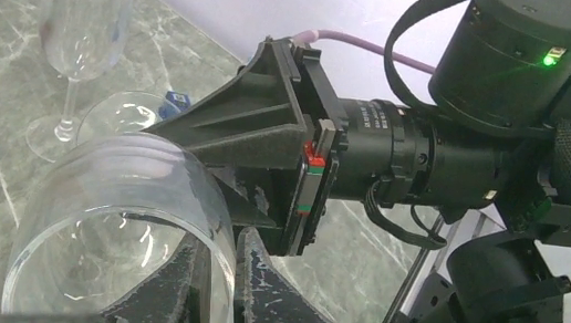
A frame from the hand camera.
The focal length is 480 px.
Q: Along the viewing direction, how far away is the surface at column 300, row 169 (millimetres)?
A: 215
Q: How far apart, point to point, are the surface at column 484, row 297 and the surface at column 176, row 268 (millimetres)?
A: 324
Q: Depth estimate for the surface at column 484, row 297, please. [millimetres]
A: 367
